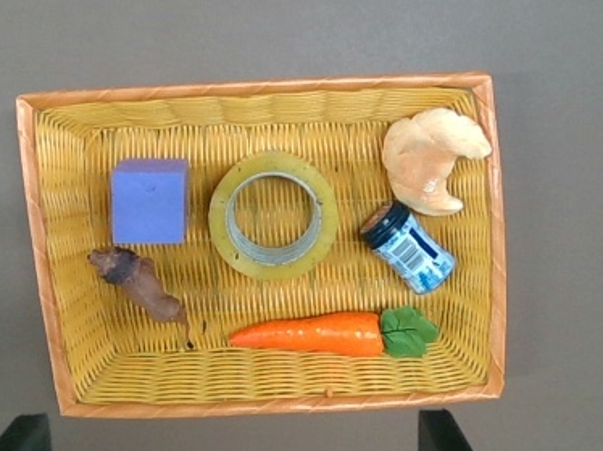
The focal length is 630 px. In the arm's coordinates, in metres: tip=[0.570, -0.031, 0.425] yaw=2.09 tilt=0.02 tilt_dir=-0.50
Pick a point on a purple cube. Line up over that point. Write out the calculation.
Purple cube: at (150, 187)
Where the gripper would land: (271, 200)
Error right in the image ≈ -0.097 m
Error up in the image ≈ 0.021 m
Image right, in the arm's axes = (cos(yaw), sin(yaw)) = (cos(2.09), sin(2.09)) = (-0.496, 0.868)
Image up, in the arm's axes = (-sin(yaw), cos(yaw)) = (-0.868, -0.496)
Move = error right × image right + error up × image up = -0.097 × (-0.496, 0.868) + 0.021 × (-0.868, -0.496) = (0.030, -0.095) m
Target = tip + move = (0.570, -0.031) + (0.030, -0.095) = (0.600, -0.126) m
Distance to move = √(0.030² + (-0.095)²) = 0.100 m
Already lined up (within 0.02 m)? 0.100 ≥ 0.02, so no
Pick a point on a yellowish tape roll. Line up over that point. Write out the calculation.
Yellowish tape roll: at (265, 263)
Where the gripper would land: (271, 200)
Error right in the image ≈ -0.005 m
Error up in the image ≈ -0.050 m
Image right, in the arm's axes = (cos(yaw), sin(yaw)) = (cos(2.09), sin(2.09)) = (-0.496, 0.868)
Image up, in the arm's axes = (-sin(yaw), cos(yaw)) = (-0.868, -0.496)
Move = error right × image right + error up × image up = -0.005 × (-0.496, 0.868) + (-0.050) × (-0.868, -0.496) = (0.046, 0.020) m
Target = tip + move = (0.570, -0.031) + (0.046, 0.020) = (0.616, -0.011) m
Distance to move = √(0.046² + 0.020²) = 0.050 m
Already lined up (within 0.02 m)? 0.050 ≥ 0.02, so no
